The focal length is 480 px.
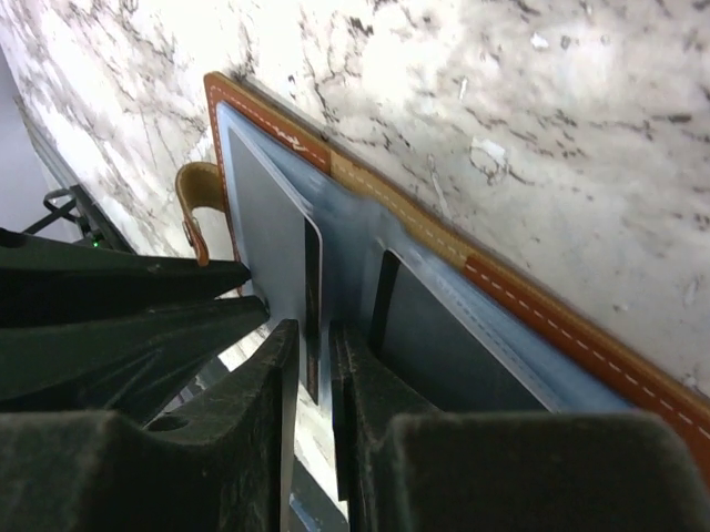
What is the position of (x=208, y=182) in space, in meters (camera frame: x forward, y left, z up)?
(0.174, 0.054, 0.031)

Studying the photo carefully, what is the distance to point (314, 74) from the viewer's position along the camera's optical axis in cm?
11.6

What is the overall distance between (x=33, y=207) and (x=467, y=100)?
2.330 ft

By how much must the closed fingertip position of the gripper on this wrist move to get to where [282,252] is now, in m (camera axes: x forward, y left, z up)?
(0.001, 0.011, 0.024)

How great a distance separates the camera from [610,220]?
0.076 metres

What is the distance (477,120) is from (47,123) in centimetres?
50.9

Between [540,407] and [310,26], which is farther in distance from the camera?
[310,26]

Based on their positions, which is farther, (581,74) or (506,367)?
(506,367)

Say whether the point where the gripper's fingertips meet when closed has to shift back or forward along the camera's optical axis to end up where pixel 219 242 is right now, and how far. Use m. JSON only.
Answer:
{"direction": "forward", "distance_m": 0.066}

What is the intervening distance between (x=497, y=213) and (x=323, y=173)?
4.7cm

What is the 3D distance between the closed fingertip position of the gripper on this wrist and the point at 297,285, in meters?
0.015

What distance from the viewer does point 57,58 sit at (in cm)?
31.6

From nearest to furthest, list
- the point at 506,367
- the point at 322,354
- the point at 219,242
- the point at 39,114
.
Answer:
the point at 506,367, the point at 322,354, the point at 219,242, the point at 39,114

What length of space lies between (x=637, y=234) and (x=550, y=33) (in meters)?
0.033

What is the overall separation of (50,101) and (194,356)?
1.157 ft

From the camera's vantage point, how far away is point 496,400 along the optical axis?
100mm

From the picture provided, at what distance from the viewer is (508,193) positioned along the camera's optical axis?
0.088 m

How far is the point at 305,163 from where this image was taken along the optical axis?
12.3 cm

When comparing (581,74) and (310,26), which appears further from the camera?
(310,26)

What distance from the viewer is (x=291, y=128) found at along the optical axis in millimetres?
124

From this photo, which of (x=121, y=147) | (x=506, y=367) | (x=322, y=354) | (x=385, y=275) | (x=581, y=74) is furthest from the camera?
(x=121, y=147)

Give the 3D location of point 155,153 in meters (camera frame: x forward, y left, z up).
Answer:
(0.236, 0.099, 0.056)

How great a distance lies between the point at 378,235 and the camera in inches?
4.47

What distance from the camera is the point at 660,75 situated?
63mm

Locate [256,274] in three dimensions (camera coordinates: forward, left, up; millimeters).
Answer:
(173, 36, -3)

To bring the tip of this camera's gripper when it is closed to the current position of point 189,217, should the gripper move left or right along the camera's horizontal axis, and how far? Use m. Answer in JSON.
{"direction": "left", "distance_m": 0.047}

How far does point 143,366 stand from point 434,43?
128mm
